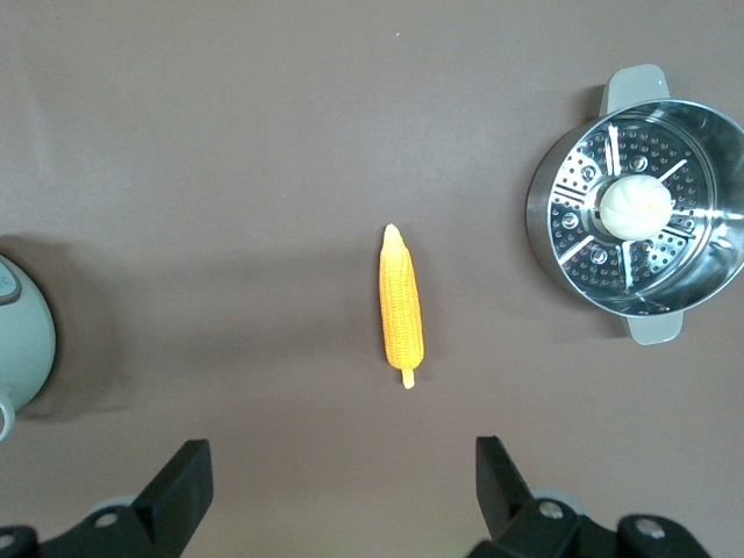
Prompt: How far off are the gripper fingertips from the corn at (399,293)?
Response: 15.4 in away.

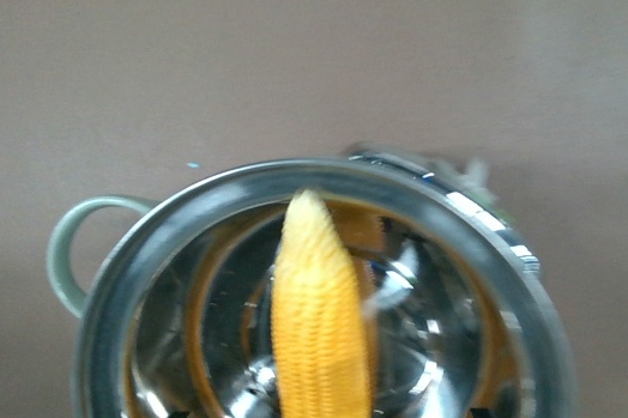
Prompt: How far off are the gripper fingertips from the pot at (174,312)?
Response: 5.4 in away.

